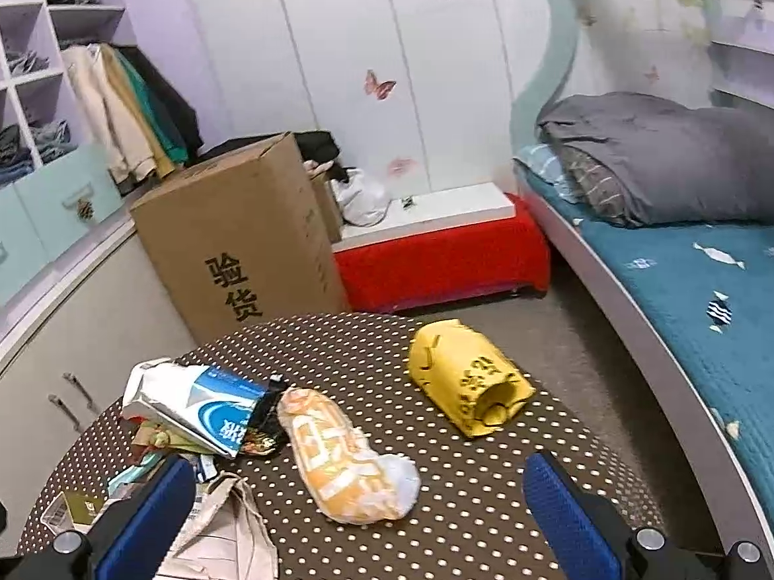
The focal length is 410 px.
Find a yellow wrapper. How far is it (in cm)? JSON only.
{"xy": [468, 378], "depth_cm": 27.7}
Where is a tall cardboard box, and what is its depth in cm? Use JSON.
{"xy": [245, 244], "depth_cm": 103.8}
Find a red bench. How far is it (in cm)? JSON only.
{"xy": [443, 261], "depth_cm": 142.5}
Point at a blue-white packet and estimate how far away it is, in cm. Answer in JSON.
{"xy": [205, 406], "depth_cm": 32.3}
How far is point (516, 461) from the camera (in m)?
0.263
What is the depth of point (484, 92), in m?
1.339
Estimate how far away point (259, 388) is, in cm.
36.0
